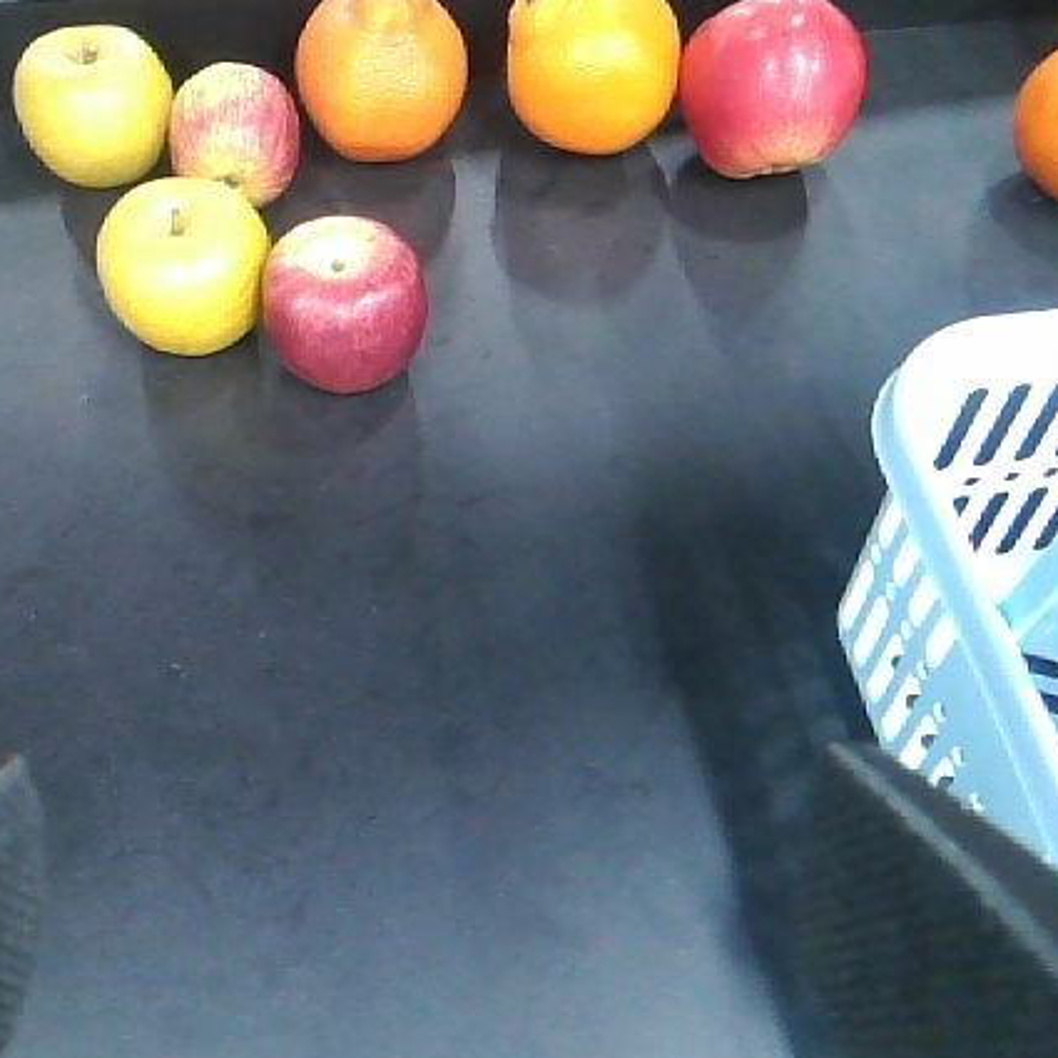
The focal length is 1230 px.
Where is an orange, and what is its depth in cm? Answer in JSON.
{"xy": [382, 53], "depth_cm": 62.7}
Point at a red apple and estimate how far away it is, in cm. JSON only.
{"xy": [237, 123], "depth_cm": 61.9}
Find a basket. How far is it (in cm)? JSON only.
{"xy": [999, 628], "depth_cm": 33.9}
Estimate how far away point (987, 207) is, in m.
0.67
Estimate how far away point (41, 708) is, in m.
0.49
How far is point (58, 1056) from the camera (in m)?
0.42
